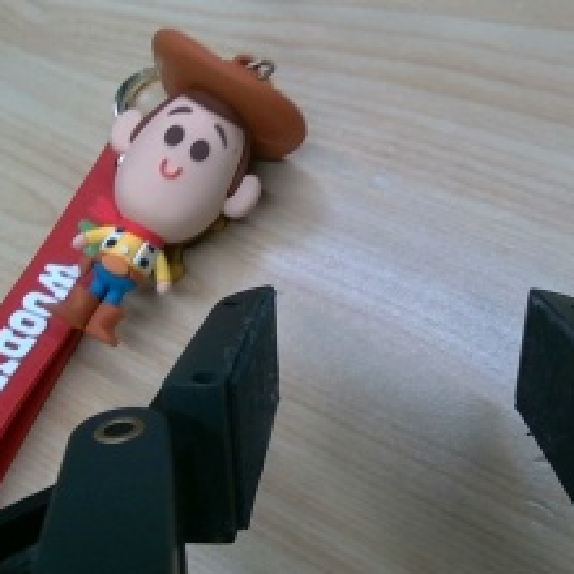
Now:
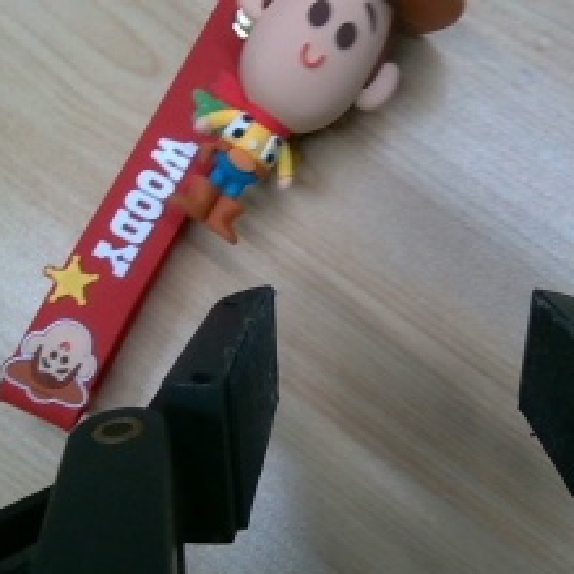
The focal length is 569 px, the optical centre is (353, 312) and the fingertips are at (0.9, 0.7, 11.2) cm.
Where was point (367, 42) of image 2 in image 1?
[221, 155]
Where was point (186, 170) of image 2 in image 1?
[71, 289]
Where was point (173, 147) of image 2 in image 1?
[59, 270]
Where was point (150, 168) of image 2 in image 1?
[35, 290]
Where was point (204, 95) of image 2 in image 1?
[87, 223]
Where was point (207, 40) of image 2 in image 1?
[90, 183]
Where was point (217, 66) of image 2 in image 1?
[95, 195]
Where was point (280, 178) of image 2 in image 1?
[158, 282]
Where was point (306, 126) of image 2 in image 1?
[178, 234]
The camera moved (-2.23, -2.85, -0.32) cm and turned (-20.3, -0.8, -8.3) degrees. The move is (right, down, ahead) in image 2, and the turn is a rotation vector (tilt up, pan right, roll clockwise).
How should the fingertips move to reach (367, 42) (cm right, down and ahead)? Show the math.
In image 1: (221, 155)
Lens distortion: small
Corrected for the turn = (221, 155) rotated by (20.3, 0.8, 8.3) degrees = (250, -118)
Parallax in y = -118 − 42 = -160 px
Pixels from centre = -118 − 312 = -430 px
Depth = (focal length × move down − pixels from centre × move ahead) ÷ parallax = (569 × (-2.85) − (-430) × (-0.32)) ÷ (-160) = (-1621.65 − 137.6) ÷ (-160) = -1759.25 ÷ (-160) = 11.0 cm
Right of the camera = (x − centre x) × depth ÷ focal length = (367 − 353) × 11.0 ÷ 569 = 0.3 cm
Down from the camera = (y − centre y) × depth ÷ focal length = (42 − 312) × 11.0 ÷ 569 = -5.2 cm
Offset = (right, down, depth) − fingertips = (0.3, -5.2, 11.0) − (0.9, 0.7, 11.2) = (-0.6, -5.9, -0.2) cm
Is that point where the fingertips would close? no
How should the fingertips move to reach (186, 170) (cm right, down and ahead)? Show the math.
In image 1: (71, 289)
Lens distortion: small
Corrected for the turn = (71, 289) rotated by (20.3, 0.8, 8.3) degrees = (77, 31)
Parallax in y = 31 − 170 = -139 px
Pixels from centre = 31 − 312 = -281 px
Depth = (focal length × move down − pixels from centre × move ahead) ÷ parallax = (569 × (-2.85) − (-281) × (-0.32)) ÷ (-139) = (-1621.65 − 89.92) ÷ (-139) = -1711.57 ÷ (-139) = 12.3 cm
Right of the camera = (x − centre x) × depth ÷ focal length = (186 − 353) × 12.3 ÷ 569 = -3.6 cm
Down from the camera = (y − centre y) × depth ÷ focal length = (170 − 312) × 12.3 ÷ 569 = -3.1 cm
Offset = (right, down, depth) − fingertips = (-3.6, -3.1, 12.3) − (0.9, 0.7, 11.2) = (-4.5, -3.8, 1.1) cm
Is that point where the fingertips would close? no
